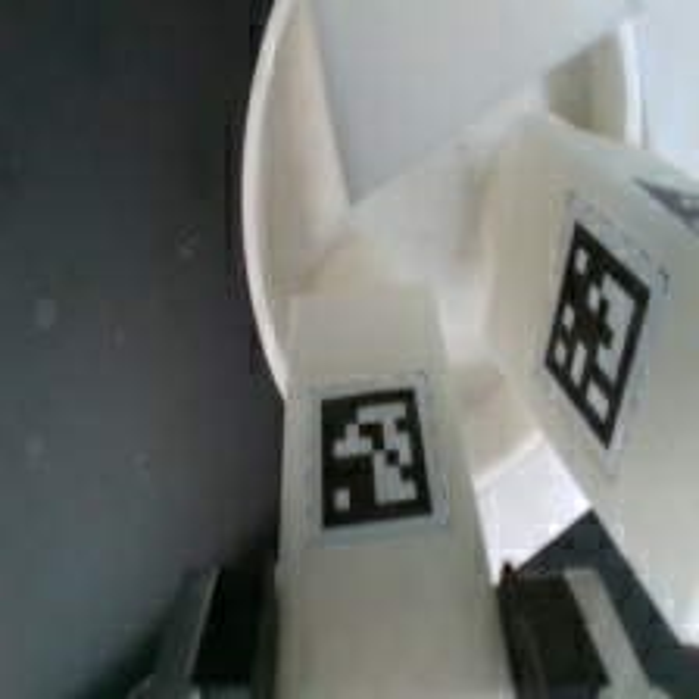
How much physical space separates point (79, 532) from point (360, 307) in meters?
0.133

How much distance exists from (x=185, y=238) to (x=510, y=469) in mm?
106

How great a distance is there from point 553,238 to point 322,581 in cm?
6.9

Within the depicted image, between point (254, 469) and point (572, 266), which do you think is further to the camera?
point (254, 469)

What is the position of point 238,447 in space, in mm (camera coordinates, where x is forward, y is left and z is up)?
(173, 41, -21)

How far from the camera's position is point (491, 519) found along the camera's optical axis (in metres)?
0.150

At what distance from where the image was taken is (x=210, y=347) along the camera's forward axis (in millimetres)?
162

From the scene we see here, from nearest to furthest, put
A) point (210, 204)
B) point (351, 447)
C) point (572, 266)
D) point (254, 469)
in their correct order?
point (351, 447)
point (572, 266)
point (210, 204)
point (254, 469)

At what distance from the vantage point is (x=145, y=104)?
0.142m

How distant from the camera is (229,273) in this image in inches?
6.16

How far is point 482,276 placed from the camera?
150mm

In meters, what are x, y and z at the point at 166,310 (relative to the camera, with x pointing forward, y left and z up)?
(0.158, 0.060, 0.006)

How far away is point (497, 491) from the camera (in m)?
0.148

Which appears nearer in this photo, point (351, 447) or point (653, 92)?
point (351, 447)

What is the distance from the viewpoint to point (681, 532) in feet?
0.263

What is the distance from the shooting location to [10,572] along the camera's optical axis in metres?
0.178

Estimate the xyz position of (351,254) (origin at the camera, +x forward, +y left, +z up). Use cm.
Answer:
(14.3, 0.1, 1.5)

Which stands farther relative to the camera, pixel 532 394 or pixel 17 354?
pixel 17 354

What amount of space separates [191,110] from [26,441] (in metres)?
0.087

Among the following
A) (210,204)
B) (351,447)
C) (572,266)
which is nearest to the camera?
(351,447)

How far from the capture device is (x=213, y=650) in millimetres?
64

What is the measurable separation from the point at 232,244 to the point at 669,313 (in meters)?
0.117
